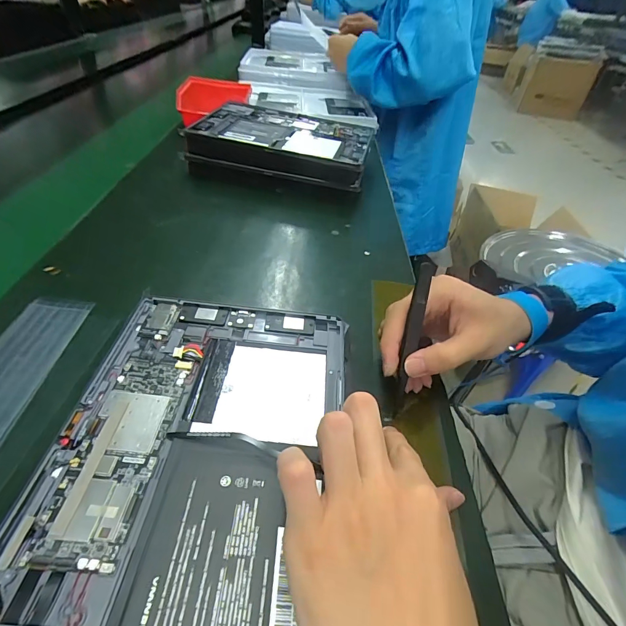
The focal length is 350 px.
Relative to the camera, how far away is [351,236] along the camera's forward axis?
0.447 metres

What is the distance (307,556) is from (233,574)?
0.048 m

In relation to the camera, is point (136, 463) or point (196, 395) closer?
point (136, 463)

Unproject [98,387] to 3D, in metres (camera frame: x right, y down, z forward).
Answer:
(-0.141, 0.049, 0.232)

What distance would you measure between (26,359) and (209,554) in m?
0.217

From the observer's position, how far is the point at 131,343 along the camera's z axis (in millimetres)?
261

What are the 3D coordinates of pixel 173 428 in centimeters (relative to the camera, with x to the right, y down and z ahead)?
(-8.6, 7.1, 21.7)

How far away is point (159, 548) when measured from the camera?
17.2 centimetres

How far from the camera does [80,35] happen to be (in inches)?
73.71

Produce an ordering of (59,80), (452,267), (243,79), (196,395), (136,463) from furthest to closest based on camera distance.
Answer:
(59,80)
(452,267)
(243,79)
(196,395)
(136,463)

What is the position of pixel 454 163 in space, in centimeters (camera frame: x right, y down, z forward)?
(36.8, -38.9, 92.1)

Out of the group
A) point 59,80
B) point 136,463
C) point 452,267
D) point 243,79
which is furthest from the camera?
point 59,80

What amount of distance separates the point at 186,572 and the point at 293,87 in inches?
42.83

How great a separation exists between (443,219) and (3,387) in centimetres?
107.6

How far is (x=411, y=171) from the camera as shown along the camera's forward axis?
2.808 ft

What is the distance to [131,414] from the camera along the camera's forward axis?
22.1cm

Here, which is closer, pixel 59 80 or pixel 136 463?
pixel 136 463

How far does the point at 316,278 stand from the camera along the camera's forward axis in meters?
0.379

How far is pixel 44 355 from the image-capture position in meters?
0.278

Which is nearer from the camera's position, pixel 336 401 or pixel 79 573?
pixel 79 573

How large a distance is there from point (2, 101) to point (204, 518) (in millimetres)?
2210

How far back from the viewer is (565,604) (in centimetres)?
27.4

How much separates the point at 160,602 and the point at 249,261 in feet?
0.987
